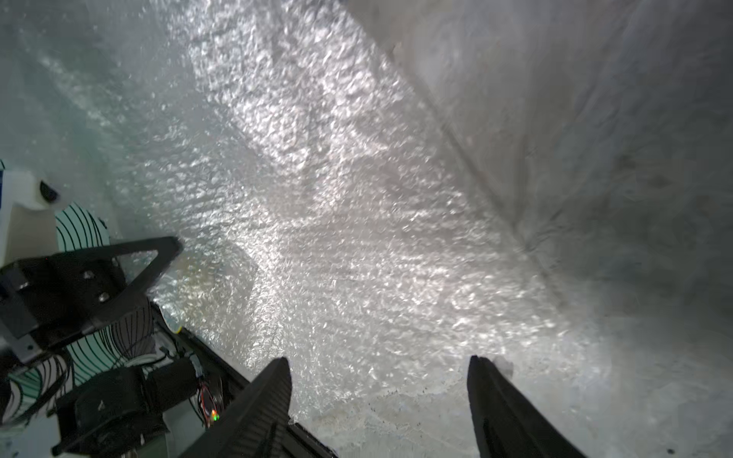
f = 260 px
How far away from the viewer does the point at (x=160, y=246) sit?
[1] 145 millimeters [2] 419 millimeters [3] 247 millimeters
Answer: [3] 247 millimeters
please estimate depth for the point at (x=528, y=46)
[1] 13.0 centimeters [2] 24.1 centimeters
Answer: [1] 13.0 centimeters
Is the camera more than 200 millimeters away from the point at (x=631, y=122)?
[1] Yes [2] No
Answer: [2] No
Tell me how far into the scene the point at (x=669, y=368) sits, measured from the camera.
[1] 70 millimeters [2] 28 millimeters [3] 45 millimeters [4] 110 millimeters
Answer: [4] 110 millimeters
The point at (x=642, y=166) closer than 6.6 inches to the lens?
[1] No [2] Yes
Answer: [2] Yes
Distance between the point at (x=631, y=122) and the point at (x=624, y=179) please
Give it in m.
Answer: 0.023 meters
